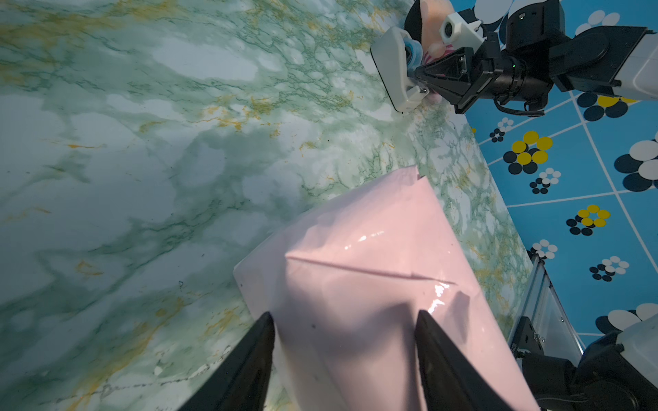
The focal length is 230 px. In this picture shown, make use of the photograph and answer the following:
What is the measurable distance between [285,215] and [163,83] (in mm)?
139

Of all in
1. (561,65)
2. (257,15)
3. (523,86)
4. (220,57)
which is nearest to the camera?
(220,57)

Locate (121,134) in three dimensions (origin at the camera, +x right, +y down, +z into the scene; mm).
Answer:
(-153, -36, 158)

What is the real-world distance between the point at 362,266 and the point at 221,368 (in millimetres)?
50

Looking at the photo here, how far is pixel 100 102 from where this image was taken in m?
0.156

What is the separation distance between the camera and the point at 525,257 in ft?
1.722

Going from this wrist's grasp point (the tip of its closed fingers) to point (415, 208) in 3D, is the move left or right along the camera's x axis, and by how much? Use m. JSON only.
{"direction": "right", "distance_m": 0.035}

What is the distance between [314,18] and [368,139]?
0.176 metres

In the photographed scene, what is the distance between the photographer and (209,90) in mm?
204

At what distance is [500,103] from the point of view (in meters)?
0.370

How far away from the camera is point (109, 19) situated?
174 millimetres

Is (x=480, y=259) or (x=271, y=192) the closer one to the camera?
(x=271, y=192)

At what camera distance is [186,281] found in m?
0.156

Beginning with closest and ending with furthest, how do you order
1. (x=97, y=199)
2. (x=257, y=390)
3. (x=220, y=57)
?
(x=257, y=390), (x=97, y=199), (x=220, y=57)

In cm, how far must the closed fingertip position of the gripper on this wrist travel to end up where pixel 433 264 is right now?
4.7

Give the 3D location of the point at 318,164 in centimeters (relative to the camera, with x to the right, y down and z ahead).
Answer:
(-2.6, -2.7, 25.3)

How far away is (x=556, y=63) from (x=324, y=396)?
44.0 centimetres

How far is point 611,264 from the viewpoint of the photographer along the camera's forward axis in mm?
487

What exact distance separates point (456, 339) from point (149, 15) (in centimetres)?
30.3

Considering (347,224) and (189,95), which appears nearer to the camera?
(347,224)

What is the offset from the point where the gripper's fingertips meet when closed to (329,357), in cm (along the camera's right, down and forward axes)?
(-0.4, 0.1, -1.7)

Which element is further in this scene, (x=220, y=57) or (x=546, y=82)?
(x=546, y=82)

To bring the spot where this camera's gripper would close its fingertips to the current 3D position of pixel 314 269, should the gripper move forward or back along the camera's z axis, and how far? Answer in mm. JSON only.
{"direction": "back", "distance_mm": 18}

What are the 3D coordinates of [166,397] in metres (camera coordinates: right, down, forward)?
(-0.103, 0.113, 0.135)

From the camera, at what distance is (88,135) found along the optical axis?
0.148m

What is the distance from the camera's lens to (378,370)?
0.260 ft

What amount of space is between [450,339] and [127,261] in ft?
0.592
